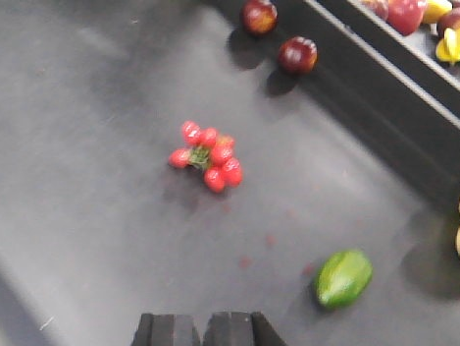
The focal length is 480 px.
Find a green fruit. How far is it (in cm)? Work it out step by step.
Position in the image: (344, 275)
Opposite edges: (326, 262), (359, 295)
Size in the image = √((359 − 326)² + (295 − 262)²) = 47 px
Real size ≈ 4.9 cm
Distance = focal length × real size ÷ size in the image = 480 × 4.9 ÷ 47 = 50.0 cm
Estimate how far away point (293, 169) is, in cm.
67.8
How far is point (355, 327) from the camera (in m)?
0.54
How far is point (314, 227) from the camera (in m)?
0.62
